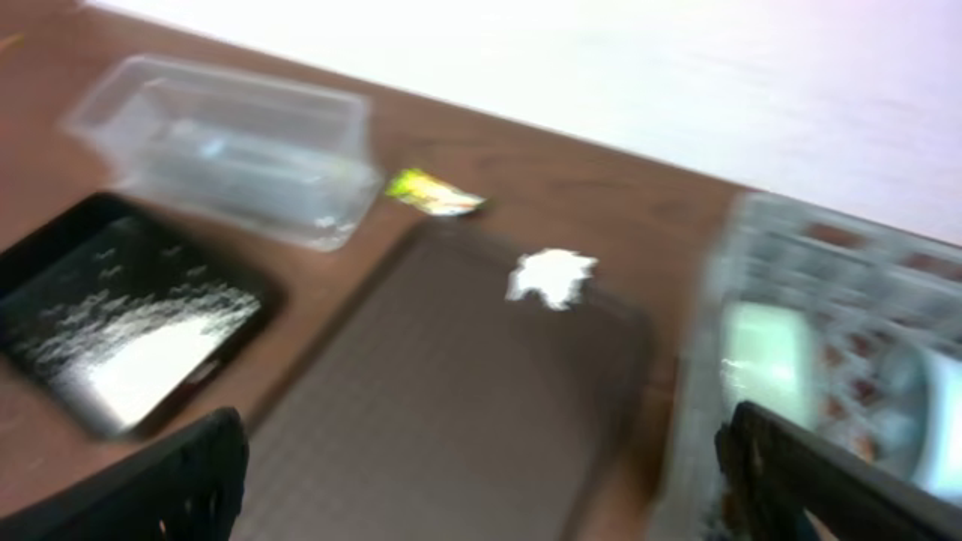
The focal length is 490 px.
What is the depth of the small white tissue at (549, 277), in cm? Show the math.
Physical span ≈ 7.3 cm
Endpoints: (516, 270), (580, 284)
Span in the image = √((580 − 516)² + (284 − 270)²) = 66 px
Depth = focal length × physical span ÷ span in the image = 490 × 7.3 ÷ 66 = 54.2 cm
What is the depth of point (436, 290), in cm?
53.5
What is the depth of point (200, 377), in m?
0.47
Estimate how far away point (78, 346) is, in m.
0.48
